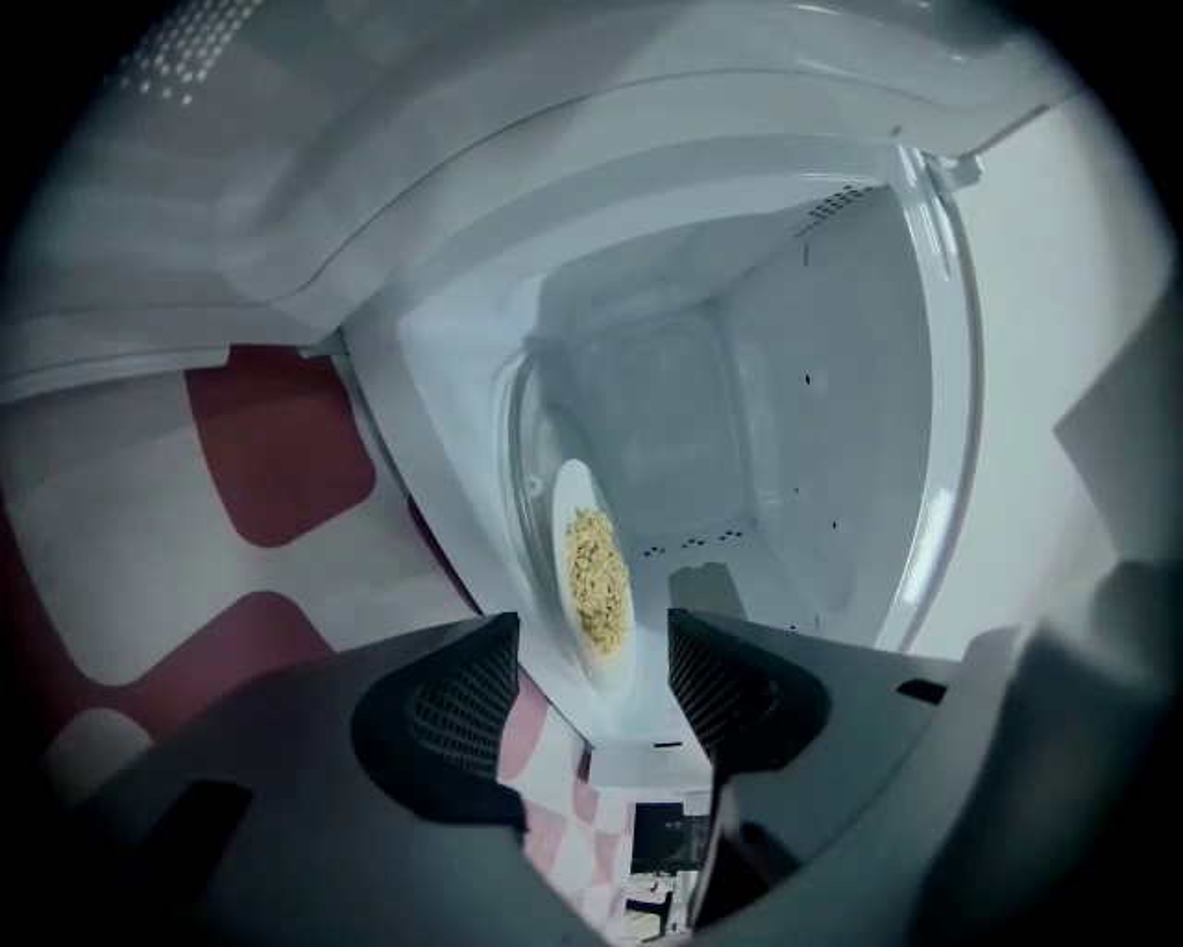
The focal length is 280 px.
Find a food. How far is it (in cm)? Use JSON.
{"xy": [597, 574], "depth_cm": 15.8}
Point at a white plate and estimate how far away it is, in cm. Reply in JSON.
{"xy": [577, 491], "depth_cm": 17.3}
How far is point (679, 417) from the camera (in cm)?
32.5
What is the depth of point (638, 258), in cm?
15.7
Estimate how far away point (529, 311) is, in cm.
15.8
